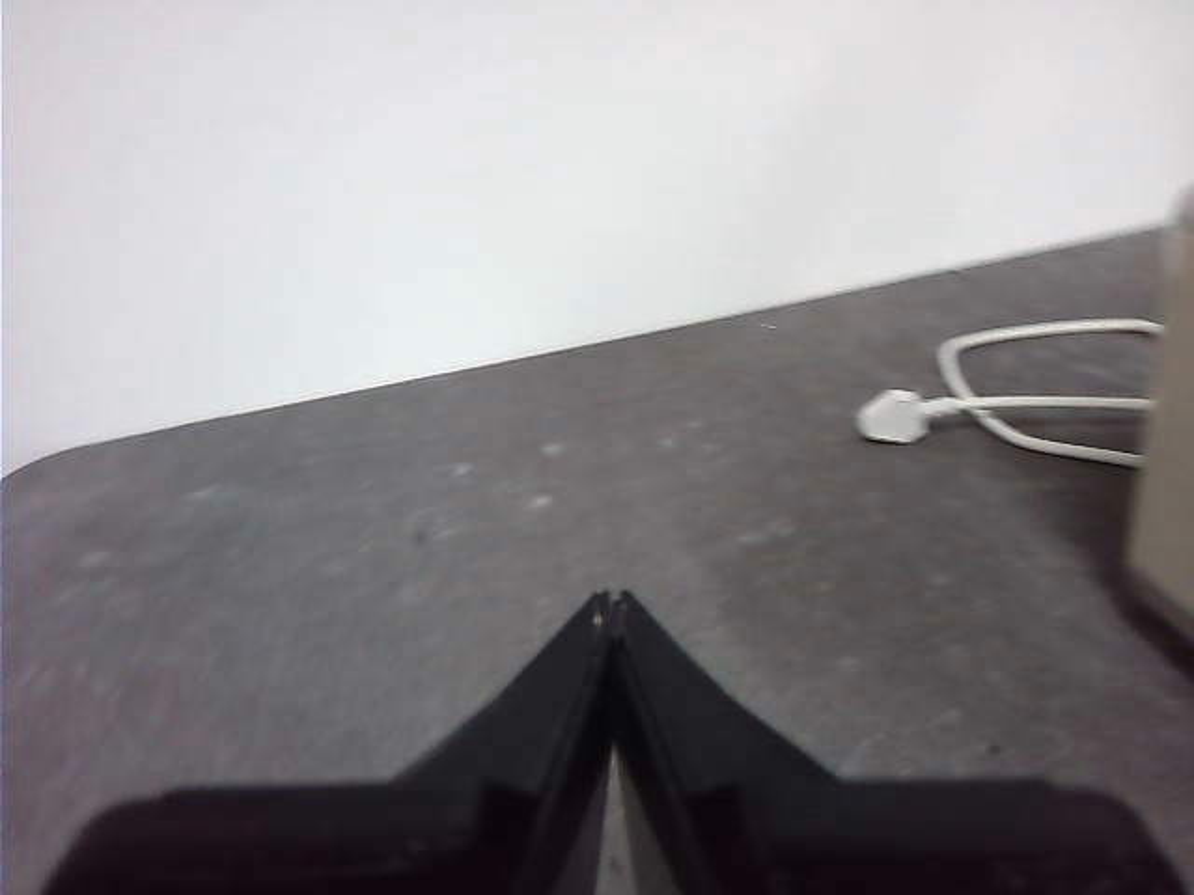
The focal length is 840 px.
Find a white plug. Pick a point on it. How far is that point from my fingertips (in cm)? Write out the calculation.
Where the fingertips would meet: at (617, 652), depth ≈ 12.3 cm
White plug: at (892, 418), depth ≈ 53.1 cm
Forward = object depth - fingertip depth = 53.1 - 12.3 = 40.8 cm
Right of the fingertips ≈ 17.5 cm
Down from the fingertips ≈ -4.8 cm
Straight-line distance = sqrt(forward^2 + right^2 + down^2) = sqrt(40.8^2 + 17.5^2 + (-4.8)^2) = 44.7 cm
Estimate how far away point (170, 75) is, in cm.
60.8
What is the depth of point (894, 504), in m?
0.471
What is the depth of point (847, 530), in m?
0.456
